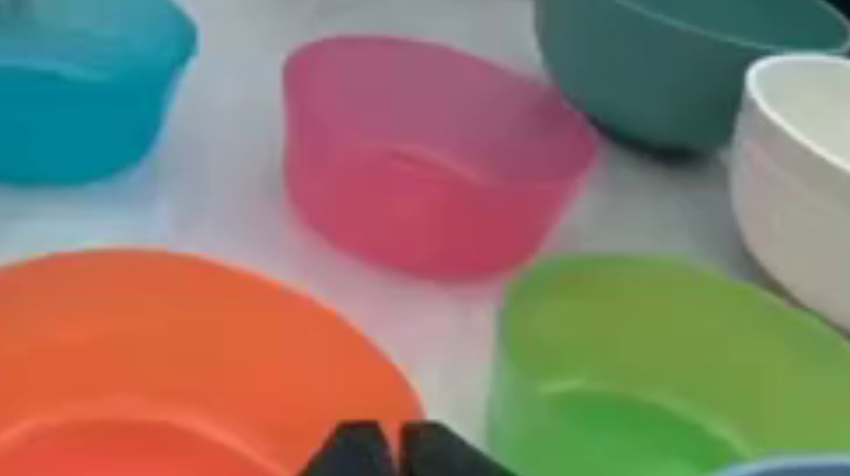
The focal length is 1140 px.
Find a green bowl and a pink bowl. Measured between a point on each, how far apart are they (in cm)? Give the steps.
Green bowl: at (673, 376), depth: about 35.7 cm
Pink bowl: at (407, 197), depth: about 38.4 cm
Difference across the image: about 10.0 cm
Depth difference = 38.4 - 35.7 = 2.7 cm
Distance = sqrt(difference across the image^2 + depth difference^2) = sqrt(10.0^2 + 2.7^2) = 10.4 cm
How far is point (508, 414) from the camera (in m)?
0.316
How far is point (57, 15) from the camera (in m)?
0.445
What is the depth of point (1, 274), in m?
0.268
